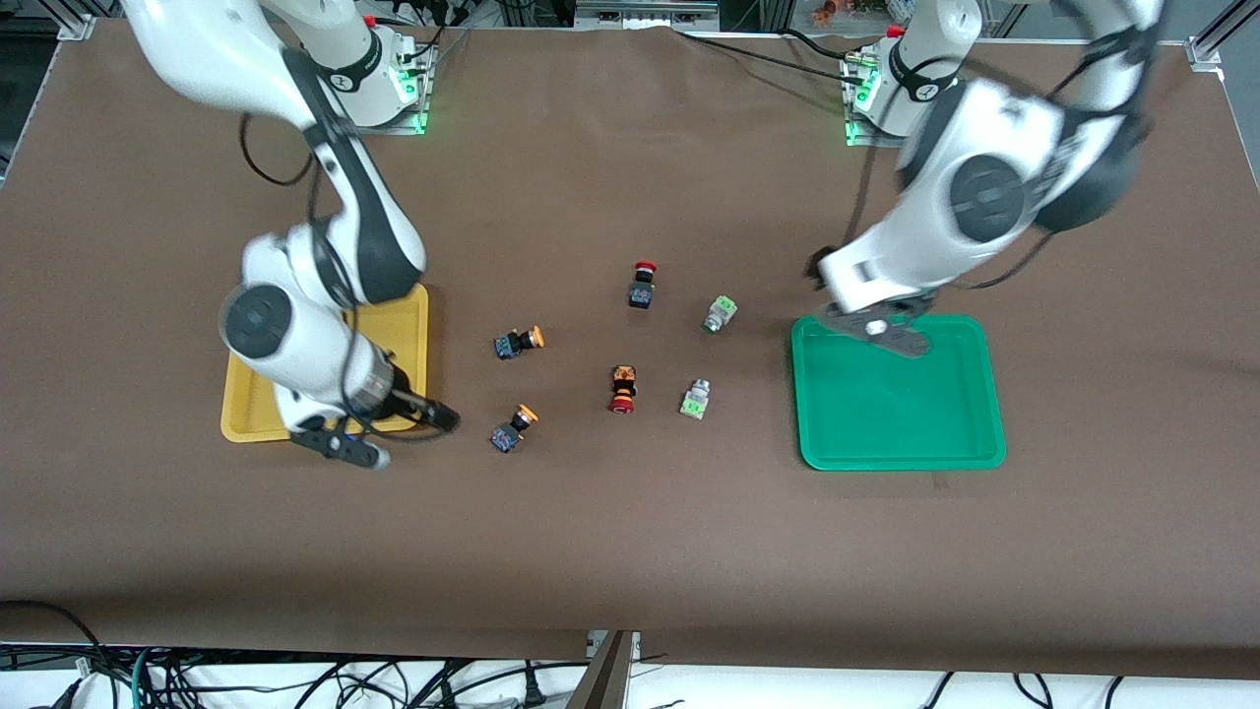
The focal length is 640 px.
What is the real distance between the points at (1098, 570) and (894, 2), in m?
1.934
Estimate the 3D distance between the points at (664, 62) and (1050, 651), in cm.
121.6
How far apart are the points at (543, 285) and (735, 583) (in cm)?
59.4
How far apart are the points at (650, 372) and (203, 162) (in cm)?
95.2
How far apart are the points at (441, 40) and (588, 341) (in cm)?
72.2
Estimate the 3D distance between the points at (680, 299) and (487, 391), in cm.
37.1
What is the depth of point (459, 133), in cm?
125.3
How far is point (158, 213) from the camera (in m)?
1.197
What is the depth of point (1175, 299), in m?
1.142
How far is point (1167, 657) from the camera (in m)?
0.957
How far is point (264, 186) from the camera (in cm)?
121.5
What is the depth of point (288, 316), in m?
0.576
